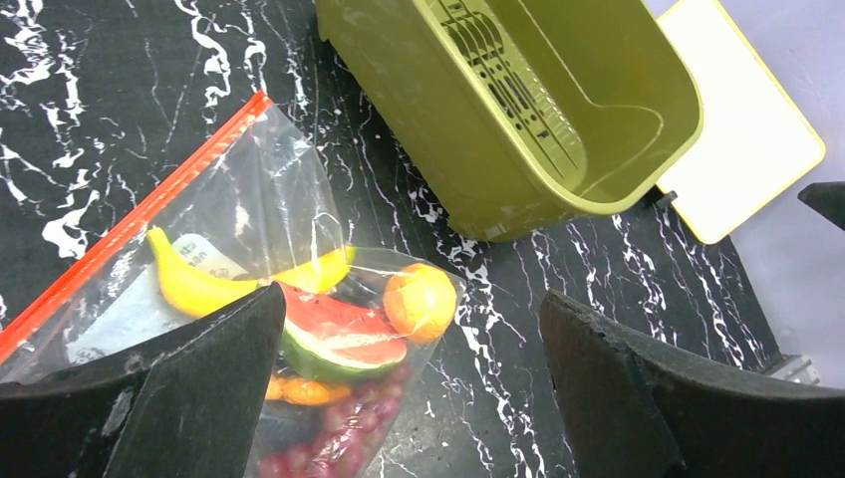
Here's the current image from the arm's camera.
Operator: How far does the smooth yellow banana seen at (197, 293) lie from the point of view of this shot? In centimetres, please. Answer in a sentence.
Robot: It's 30.3 centimeters away.
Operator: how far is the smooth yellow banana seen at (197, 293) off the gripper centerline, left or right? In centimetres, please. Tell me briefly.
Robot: About 15.2 centimeters to the left.
